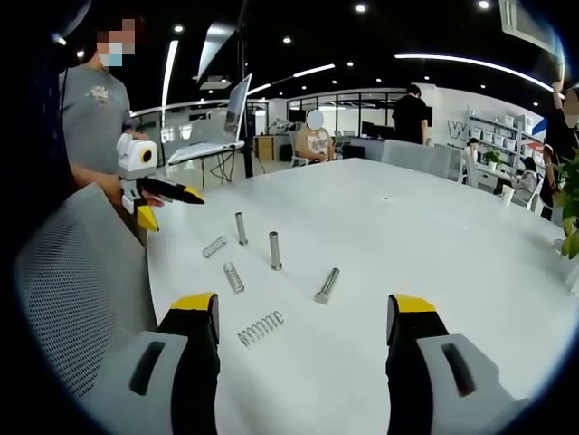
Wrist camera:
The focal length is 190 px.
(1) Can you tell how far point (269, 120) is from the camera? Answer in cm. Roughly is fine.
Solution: Looks like 548 cm.
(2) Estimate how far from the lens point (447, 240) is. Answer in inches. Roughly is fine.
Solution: Around 12 in.
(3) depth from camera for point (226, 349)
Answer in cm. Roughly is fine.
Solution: Maybe 15 cm.
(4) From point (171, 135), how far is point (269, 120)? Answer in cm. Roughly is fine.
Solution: About 300 cm.
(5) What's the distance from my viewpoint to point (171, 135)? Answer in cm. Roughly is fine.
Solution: Looks like 407 cm.
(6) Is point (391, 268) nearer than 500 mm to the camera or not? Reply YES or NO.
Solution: YES
